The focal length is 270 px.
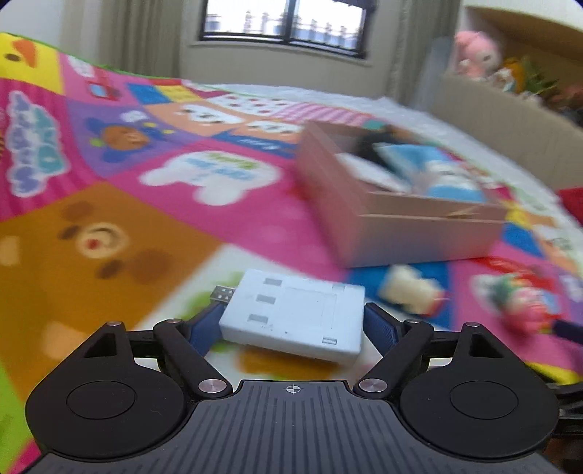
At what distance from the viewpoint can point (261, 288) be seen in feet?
0.499

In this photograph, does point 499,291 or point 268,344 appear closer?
point 268,344

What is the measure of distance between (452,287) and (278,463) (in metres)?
0.223

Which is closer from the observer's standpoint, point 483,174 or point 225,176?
point 225,176

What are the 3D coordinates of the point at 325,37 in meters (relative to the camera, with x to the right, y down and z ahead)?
(0.264, -1.625, 1.701)

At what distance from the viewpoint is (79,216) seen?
0.670 feet

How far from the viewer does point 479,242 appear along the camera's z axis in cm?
23.1

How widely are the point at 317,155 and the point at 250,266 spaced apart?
0.443 ft

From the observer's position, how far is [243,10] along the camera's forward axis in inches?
56.14

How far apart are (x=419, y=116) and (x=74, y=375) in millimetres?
1463

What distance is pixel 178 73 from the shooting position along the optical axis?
4.845 feet

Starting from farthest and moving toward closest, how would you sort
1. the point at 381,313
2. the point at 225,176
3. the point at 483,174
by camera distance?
1. the point at 483,174
2. the point at 225,176
3. the point at 381,313

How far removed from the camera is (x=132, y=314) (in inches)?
5.78

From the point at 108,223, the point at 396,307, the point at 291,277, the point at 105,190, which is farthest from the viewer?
the point at 105,190

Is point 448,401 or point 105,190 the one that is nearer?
point 448,401

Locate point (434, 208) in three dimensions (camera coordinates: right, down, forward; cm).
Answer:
(11.1, -2.7, 19.2)

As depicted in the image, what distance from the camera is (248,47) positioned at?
159.9 cm

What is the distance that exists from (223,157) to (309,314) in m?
0.277

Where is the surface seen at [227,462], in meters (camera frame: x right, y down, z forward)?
(-0.012, 0.040, 0.037)

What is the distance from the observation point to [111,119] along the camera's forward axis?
34.5 cm

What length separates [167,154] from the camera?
337 millimetres

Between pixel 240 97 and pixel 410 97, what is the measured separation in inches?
75.11

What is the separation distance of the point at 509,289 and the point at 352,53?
2.306 meters
